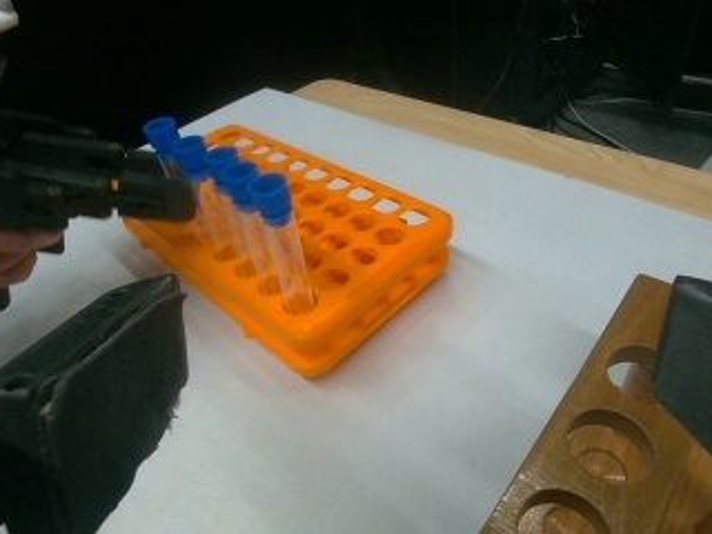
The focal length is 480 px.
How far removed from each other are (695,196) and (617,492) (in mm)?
339

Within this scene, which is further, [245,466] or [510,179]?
[510,179]

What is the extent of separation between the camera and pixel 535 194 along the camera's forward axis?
1.210 feet

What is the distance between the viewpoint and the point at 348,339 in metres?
0.259

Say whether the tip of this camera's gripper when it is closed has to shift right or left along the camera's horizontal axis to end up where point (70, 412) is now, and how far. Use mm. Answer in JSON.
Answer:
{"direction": "left", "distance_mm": 46}

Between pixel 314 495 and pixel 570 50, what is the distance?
183.0 centimetres

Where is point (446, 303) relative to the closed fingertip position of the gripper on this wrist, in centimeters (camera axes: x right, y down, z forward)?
(4.4, 1.4, 18.5)

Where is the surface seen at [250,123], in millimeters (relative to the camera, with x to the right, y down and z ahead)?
(-117, -159, 537)

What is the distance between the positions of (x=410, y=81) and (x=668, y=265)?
1.426 m

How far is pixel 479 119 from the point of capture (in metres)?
0.516

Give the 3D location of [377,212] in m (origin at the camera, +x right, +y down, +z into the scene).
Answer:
(0.013, -0.033, 0.295)

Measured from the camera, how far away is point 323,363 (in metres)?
0.252

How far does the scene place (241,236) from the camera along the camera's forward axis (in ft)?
0.865

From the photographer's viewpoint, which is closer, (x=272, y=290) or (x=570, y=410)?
(x=570, y=410)

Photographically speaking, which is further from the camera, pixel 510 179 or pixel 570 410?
pixel 510 179

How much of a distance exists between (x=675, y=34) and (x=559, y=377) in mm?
1538

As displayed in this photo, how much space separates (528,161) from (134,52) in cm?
93.9

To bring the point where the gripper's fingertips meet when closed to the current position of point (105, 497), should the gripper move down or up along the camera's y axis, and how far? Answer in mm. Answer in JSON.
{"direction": "down", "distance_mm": 23}

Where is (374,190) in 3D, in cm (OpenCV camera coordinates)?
(1.2, -5.0, 31.4)

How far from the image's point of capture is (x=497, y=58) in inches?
56.04

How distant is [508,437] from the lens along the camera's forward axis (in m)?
0.227

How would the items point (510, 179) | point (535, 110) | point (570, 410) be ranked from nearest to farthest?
1. point (570, 410)
2. point (510, 179)
3. point (535, 110)

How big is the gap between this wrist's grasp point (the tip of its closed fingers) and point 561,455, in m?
0.067

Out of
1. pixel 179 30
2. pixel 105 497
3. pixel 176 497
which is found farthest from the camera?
pixel 179 30

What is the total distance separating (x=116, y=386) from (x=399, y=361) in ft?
0.698

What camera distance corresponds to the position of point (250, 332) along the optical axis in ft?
0.904

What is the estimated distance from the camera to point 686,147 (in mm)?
1484
